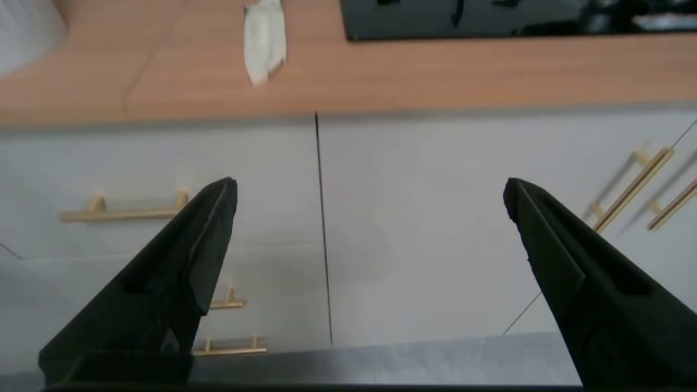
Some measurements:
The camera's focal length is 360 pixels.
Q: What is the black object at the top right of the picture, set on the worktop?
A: It looks like a hob.
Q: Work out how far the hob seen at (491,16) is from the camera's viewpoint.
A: 0.41 m
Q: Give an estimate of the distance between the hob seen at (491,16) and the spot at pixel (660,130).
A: 0.22 m
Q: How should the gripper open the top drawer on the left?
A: Grip the middle of its bar handle and pull it straight out slowly.
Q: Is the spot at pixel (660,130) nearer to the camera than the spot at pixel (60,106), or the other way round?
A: the spot at pixel (60,106)
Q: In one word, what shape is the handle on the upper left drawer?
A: Bar
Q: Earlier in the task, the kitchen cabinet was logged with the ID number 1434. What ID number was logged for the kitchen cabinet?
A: ID number 1434
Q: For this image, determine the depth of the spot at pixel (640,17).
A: 0.41 m
